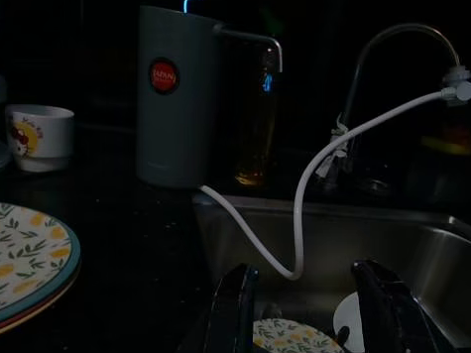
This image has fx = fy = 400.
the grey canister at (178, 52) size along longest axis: 0.232 m.
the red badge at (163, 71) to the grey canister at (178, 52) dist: 0.033 m.
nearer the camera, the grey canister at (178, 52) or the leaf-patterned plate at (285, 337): The grey canister.
